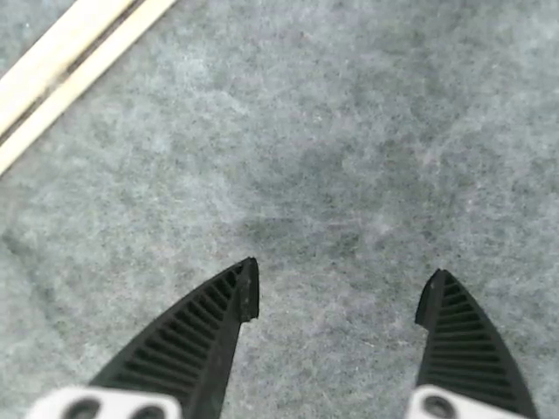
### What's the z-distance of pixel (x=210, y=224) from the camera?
around 0.134 meters

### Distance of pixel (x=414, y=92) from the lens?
around 0.128 meters

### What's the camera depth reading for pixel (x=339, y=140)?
around 0.130 meters

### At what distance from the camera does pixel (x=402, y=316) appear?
around 0.136 meters

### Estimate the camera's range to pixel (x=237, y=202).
around 0.133 meters

